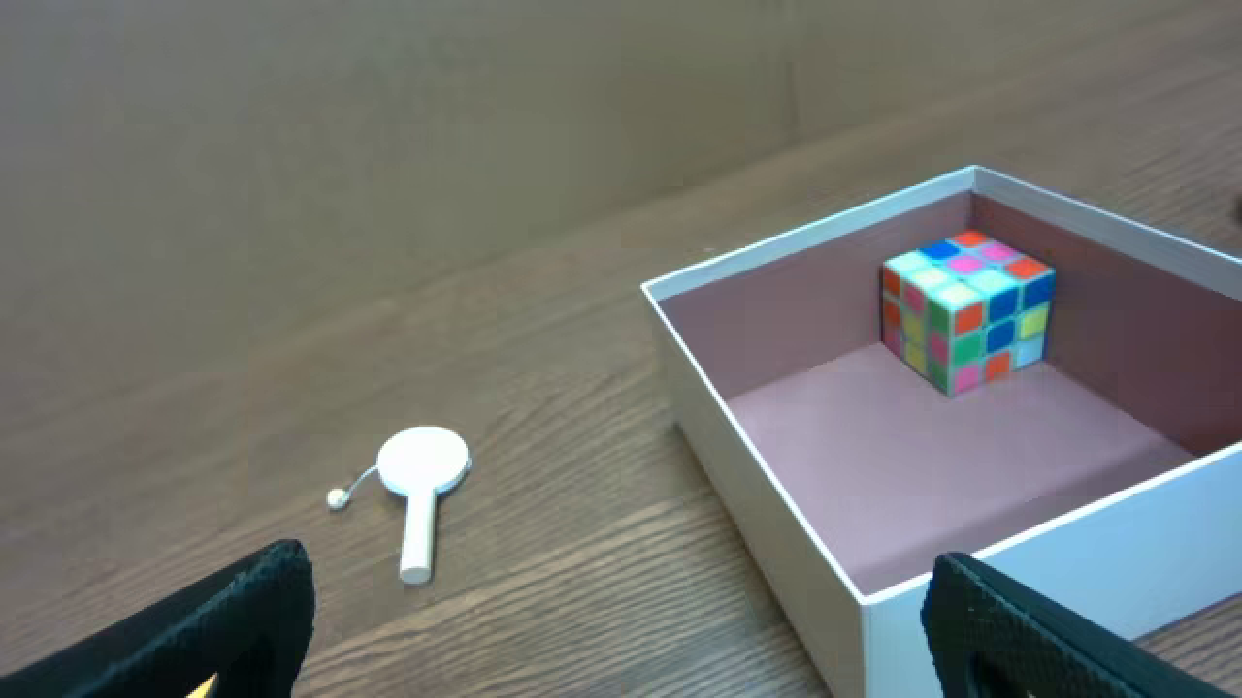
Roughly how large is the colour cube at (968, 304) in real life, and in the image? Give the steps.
Actual span ≈ 7.6 cm
Endpoints: (945, 240), (995, 379)
Span in the image = √((995 - 945)² + (379 - 240)²) = 148 px
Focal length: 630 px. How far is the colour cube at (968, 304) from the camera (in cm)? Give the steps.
Depth = focal length × actual span / span in the image = 630 × 7.6 / 148 = 32.4 cm
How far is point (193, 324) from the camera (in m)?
0.552
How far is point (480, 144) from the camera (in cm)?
54.8
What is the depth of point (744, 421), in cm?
34.1
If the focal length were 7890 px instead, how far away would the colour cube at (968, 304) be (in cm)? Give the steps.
Depth = focal length × actual span / span in the image = 7890 × 7.6 / 148 = 405.2 cm
